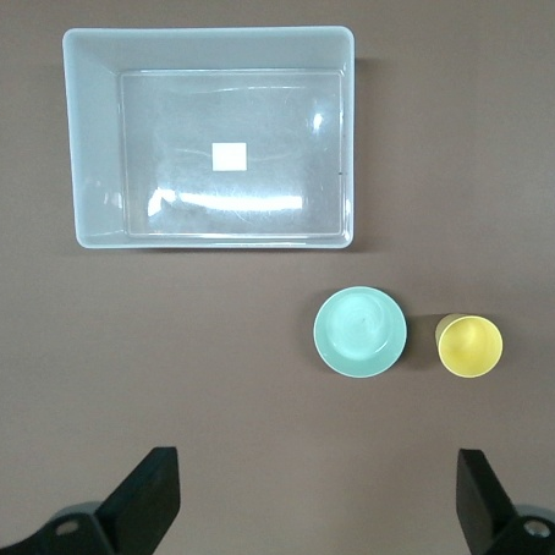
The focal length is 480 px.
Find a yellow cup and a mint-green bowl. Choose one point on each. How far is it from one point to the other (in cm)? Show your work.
Yellow cup: at (470, 342), depth ≈ 61.8 cm
Mint-green bowl: at (361, 323), depth ≈ 64.4 cm
Difference in the image plane ≈ 14.3 cm
Depth difference = 64.4 − 61.8 = 2.6 cm
Straight-line distance = √(difference in the image plane² + depth difference²) = √(14.3² + 2.6²) = 14.5 cm
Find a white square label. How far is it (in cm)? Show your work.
Location: (227, 153)
Edges: (212, 157), (246, 157)
Apparent size = 246 − 212 = 34 px
True size ≈ 4.5 cm
Distance from the camera = focal length × true size ÷ apparent size = 480 × 4.5 ÷ 34 = 63.5 cm
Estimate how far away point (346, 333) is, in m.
0.65
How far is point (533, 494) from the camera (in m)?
0.67
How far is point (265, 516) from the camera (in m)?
0.68
